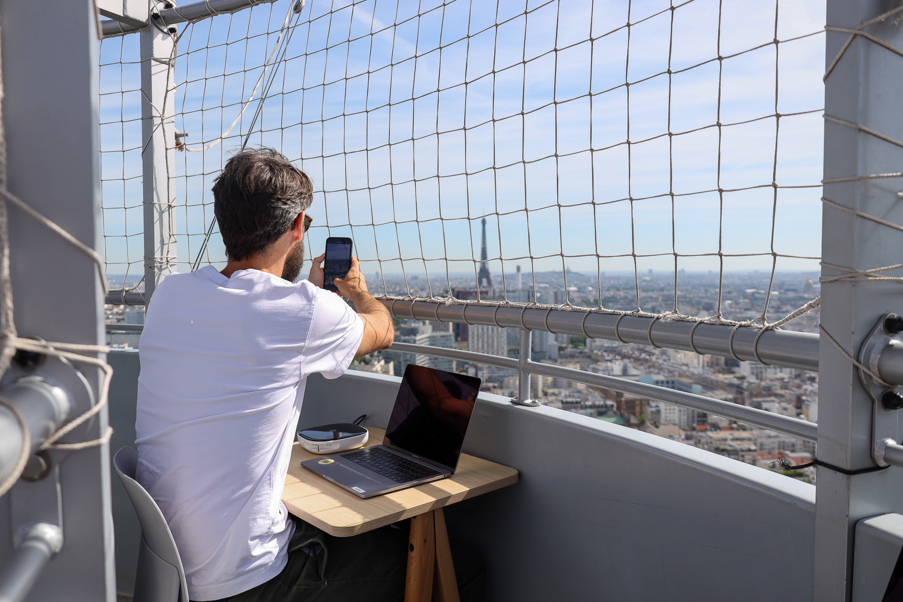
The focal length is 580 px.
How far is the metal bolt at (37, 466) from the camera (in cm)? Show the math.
Opposite edges: (24, 467), (51, 467)
True span ≈ 1.9 cm
Apparent span = 51 - 24 = 27 px
Distance = focal length * true span / apparent span = 580 * 1.9 / 27 = 40.8 cm
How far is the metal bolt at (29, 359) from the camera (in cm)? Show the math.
Opposite edges: (13, 356), (44, 362)
True span ≈ 2.1 cm
Apparent span = sqrt((44 - 13)^2 + (362 - 356)^2) = 32 px
Distance = focal length * true span / apparent span = 580 * 2.1 / 32 = 38.1 cm
